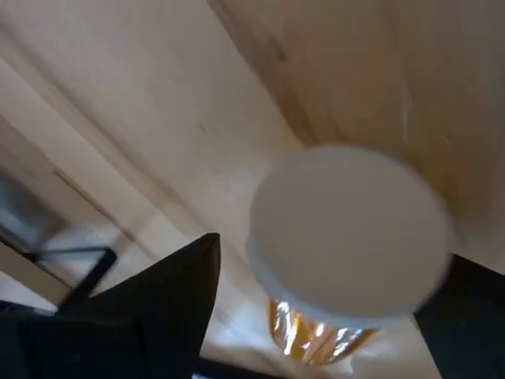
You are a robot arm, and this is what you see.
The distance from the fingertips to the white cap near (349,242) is 0.038 m.
